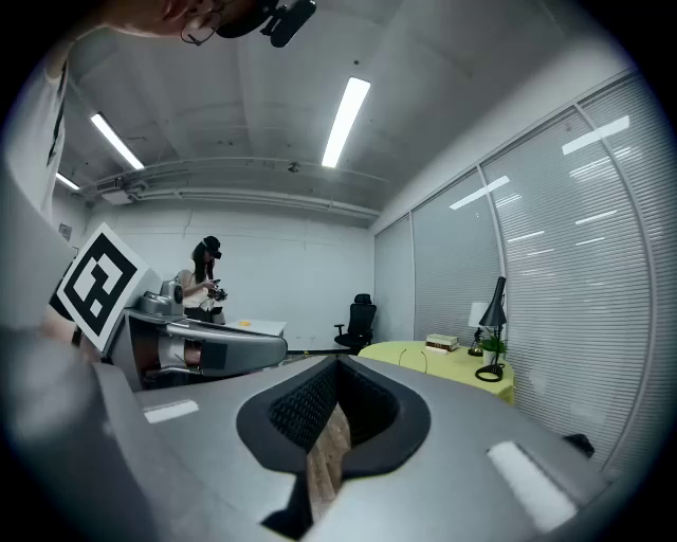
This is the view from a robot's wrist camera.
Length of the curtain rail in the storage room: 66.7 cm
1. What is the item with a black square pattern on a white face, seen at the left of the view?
It is a fiducial marker, which resembles a simple printed code.
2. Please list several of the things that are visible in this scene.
Tables, lamps, books, a chair, window blinds, ceiling lights and people.
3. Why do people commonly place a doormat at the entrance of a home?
A doormat allows people to wipe dirt and moisture from their shoes before entering.
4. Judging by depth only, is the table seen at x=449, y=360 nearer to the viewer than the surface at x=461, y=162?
yes
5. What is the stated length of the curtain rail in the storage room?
66.7 cm
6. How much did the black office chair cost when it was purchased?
The photo does not show what the chair cost, so I cannot tell.
